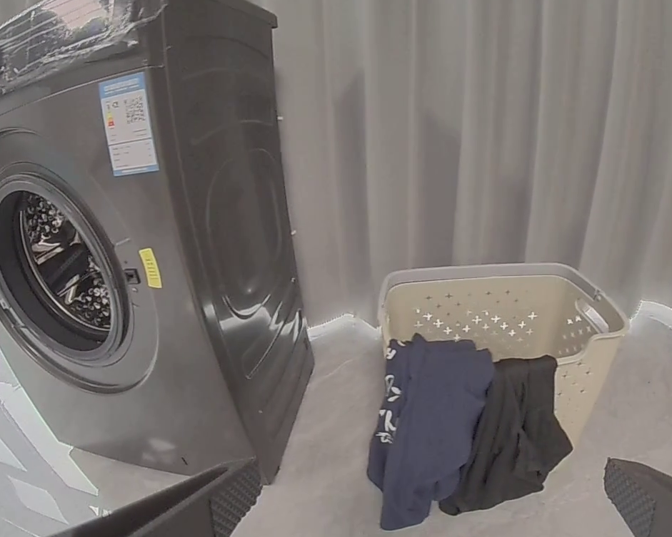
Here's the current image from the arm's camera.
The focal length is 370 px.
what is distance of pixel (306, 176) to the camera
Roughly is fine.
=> Its depth is about 95 centimetres.
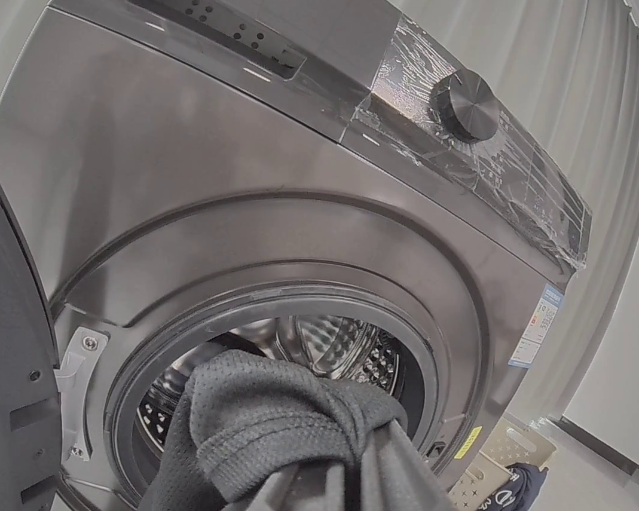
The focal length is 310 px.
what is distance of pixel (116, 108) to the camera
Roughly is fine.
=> Its depth is about 15 centimetres.
